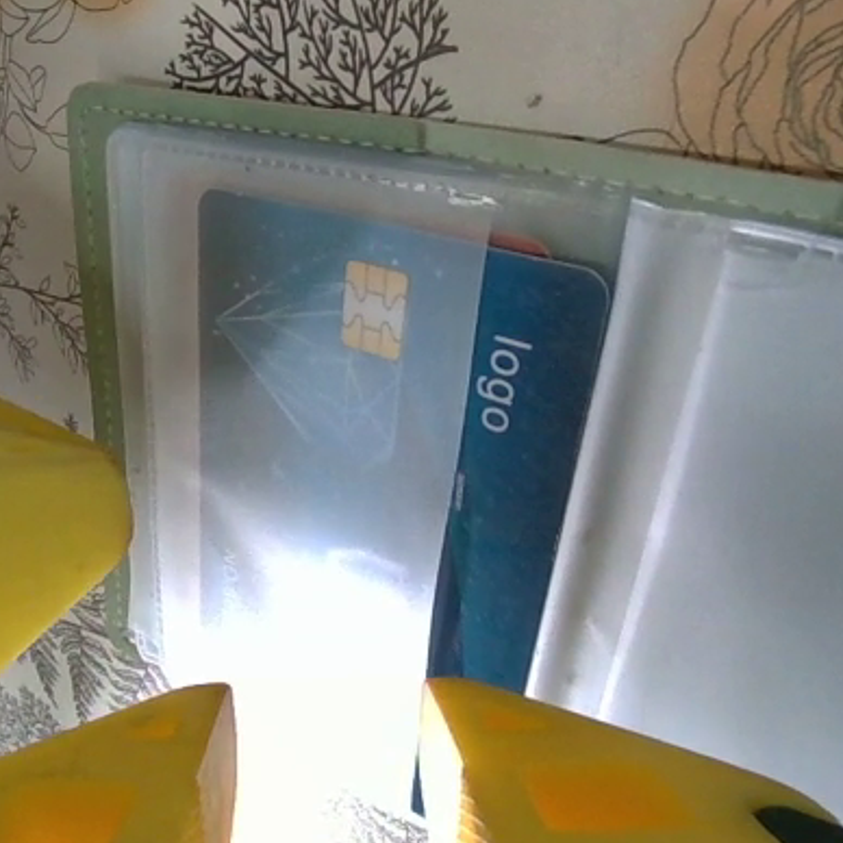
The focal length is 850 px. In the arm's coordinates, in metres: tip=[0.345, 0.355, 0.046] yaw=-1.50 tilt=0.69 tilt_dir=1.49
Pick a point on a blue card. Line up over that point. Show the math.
Blue card: at (509, 446)
Spot straight below the gripper: (460, 606)
Error right in the picture ~ 0.006 m
Error up in the picture ~ 0.025 m
Picture right, in the arm's axes = (cos(yaw), sin(yaw)) = (cos(-1.50), sin(-1.50)) = (0.071, -0.997)
Picture up, in the arm's axes = (-sin(yaw), cos(yaw)) = (0.997, 0.071)
Move = error right * picture right + error up * picture up = 0.006 * (0.071, -0.997) + 0.025 * (0.997, 0.071) = (0.025, -0.004) m
New position = tip + move = (0.345, 0.355) + (0.025, -0.004) = (0.370, 0.351) m
Length of the move = sqrt(0.025**2 + (-0.004)**2) = 0.025 m
Lined up before moving (within 0.02 m)? 0.025 >= 0.02, so no
